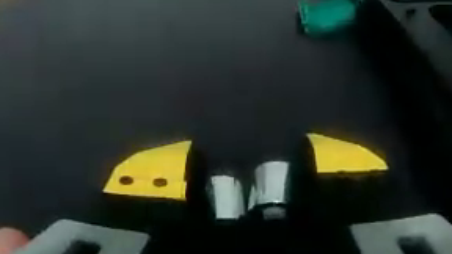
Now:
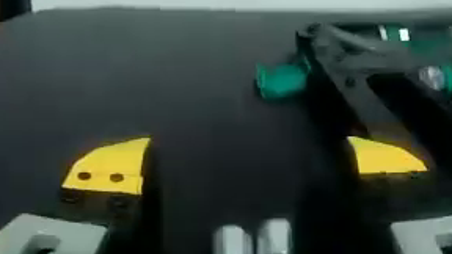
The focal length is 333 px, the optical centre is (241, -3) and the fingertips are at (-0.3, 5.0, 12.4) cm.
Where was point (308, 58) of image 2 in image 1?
out of view
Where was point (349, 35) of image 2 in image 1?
out of view
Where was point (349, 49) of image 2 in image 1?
out of view
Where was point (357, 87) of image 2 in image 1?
[418, 18]
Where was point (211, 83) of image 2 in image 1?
[246, 18]
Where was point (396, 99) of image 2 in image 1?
out of view
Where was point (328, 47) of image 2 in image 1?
out of view
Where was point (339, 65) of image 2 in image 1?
out of view
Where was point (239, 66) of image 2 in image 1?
[279, 0]
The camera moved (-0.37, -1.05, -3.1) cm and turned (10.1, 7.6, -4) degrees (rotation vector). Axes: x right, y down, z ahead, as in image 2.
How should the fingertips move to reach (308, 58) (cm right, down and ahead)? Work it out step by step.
Same point in image 1: out of view, so can't triangulate
Depth: about 20.5 cm
Right of the camera: about 4.2 cm
Down from the camera: about 3.9 cm
Offset = (right, down, depth) - fingertips = (4.2, 3.9, 20.5) - (-0.3, 5.0, 12.4) = (4.5, -1.1, 8.1) cm
Would the fingertips close on that exact spot? no
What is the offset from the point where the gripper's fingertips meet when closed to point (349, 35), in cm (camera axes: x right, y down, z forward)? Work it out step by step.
Same point in image 1: out of view, so can't triangulate
Depth: about 20.9 cm
Right of the camera: about 7.1 cm
Down from the camera: about 2.5 cm
Offset = (right, down, depth) - fingertips = (7.1, 2.5, 20.9) - (-0.3, 5.0, 12.4) = (7.4, -2.5, 8.5) cm
Would the fingertips close on that exact spot? no
